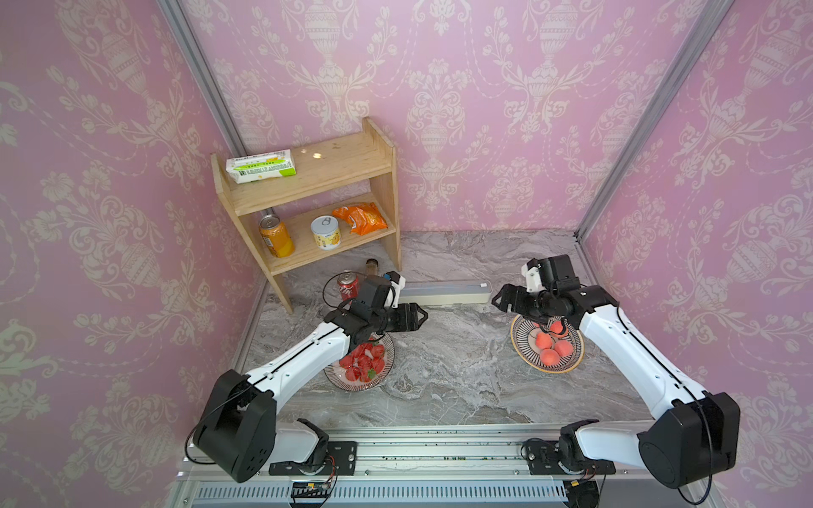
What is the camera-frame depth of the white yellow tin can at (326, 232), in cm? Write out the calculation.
Edges: (326, 215), (326, 249)
Real size ≈ 9.7 cm
Apparent size = 249 − 215 = 34 px
Focal length ≈ 310 px
Distance from the camera = focal length × real size ÷ apparent size = 310 × 9.7 ÷ 34 = 88.4 cm
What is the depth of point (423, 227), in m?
1.248
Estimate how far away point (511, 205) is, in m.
1.160
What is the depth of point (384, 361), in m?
0.890
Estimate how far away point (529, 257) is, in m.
1.156
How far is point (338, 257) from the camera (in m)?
1.163
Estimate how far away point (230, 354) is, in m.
0.958
